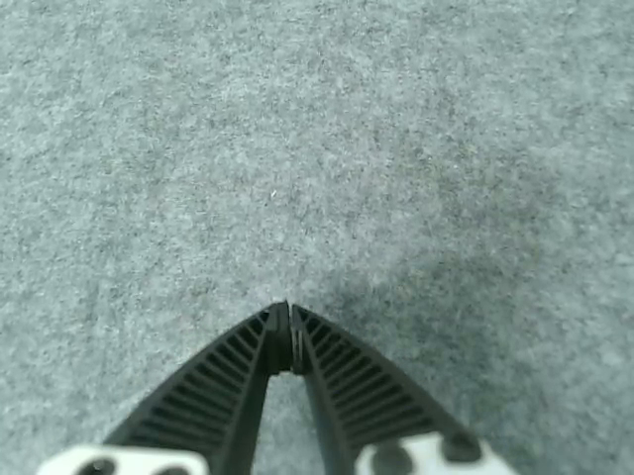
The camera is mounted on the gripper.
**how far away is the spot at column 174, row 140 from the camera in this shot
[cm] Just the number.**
20.3

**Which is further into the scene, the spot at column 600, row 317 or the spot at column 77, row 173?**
spot at column 77, row 173

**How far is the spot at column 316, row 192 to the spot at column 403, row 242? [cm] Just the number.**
4.2

